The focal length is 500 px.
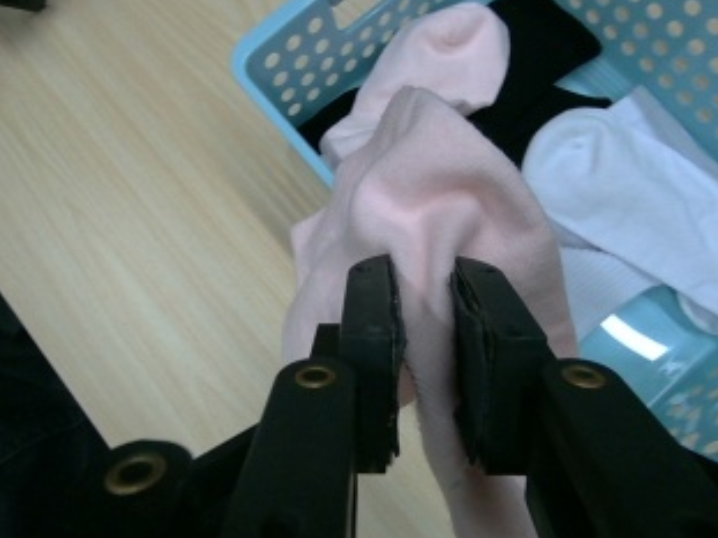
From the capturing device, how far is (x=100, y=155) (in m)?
0.341

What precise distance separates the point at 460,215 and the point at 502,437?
0.052 m

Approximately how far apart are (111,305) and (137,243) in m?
0.042

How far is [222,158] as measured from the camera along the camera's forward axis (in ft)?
1.090

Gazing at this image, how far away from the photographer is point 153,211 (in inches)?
12.94

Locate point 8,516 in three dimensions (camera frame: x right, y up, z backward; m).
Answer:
(-0.216, -0.152, -0.316)

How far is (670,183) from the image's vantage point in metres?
0.274

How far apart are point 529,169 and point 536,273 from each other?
179mm

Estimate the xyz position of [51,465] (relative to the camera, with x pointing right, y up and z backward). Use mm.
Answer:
(-192, -123, -321)

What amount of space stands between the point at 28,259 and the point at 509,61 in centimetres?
32.8

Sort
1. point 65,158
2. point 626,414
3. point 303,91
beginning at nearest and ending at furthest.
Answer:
point 626,414, point 303,91, point 65,158

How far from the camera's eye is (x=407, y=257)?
4.26 inches

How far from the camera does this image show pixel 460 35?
297 millimetres

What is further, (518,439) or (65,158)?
(65,158)

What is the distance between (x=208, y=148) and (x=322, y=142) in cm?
8.7

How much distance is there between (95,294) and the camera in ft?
1.053

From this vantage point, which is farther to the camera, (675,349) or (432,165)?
(675,349)

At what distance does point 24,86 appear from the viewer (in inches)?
14.07

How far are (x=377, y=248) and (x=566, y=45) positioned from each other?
0.872 ft

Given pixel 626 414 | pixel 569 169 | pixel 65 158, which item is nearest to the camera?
pixel 626 414

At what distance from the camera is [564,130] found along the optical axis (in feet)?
0.922

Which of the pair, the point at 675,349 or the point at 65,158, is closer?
the point at 675,349

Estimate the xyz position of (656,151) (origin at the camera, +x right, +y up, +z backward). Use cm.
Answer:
(17.4, 6.9, -28.4)
